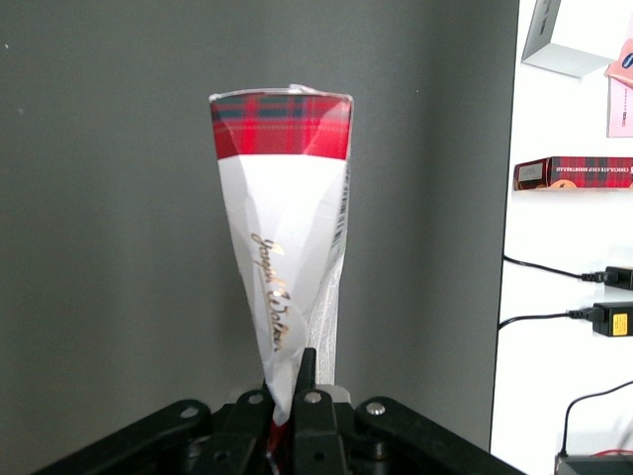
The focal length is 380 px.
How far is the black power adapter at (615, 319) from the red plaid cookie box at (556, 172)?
The distance is about 245 mm.
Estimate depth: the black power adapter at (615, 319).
I'd say 545 mm.
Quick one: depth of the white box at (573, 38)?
That's 488 mm.
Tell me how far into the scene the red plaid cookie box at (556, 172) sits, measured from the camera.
Around 476 mm.
